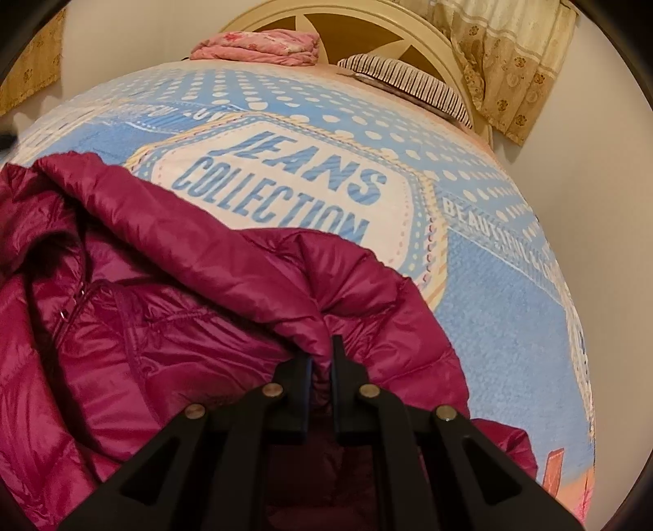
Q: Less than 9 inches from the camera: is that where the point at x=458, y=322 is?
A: Yes
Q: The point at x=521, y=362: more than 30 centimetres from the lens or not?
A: No
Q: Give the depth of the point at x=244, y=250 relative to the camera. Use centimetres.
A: I'd estimate 11.3 centimetres.
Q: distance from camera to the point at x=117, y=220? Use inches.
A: Somewhere near 3.8 inches.
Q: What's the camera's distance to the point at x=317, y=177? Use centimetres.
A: It's roughly 23.5 centimetres from the lens.
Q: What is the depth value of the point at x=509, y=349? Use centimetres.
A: Close to 17.0 centimetres.
